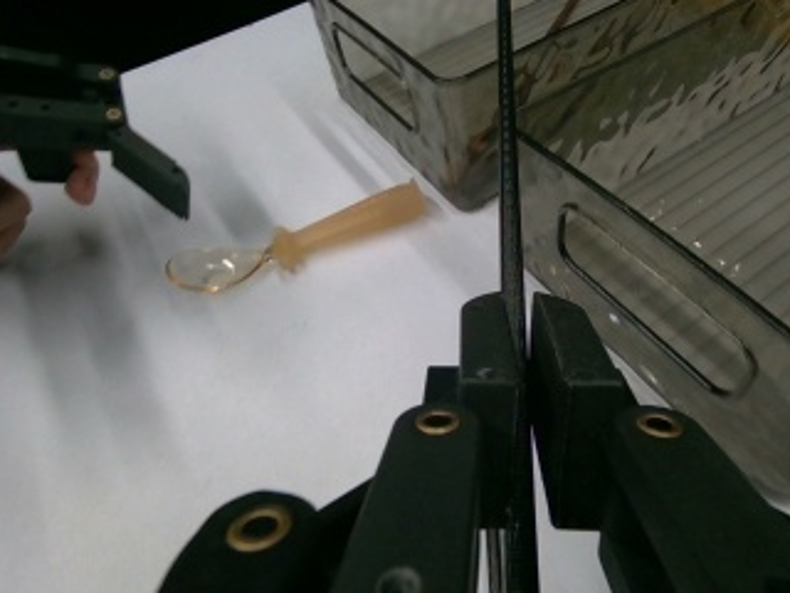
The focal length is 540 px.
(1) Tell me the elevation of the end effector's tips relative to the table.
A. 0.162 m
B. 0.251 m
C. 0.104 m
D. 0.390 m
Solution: C.
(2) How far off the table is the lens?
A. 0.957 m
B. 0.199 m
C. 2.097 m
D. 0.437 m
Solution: B.
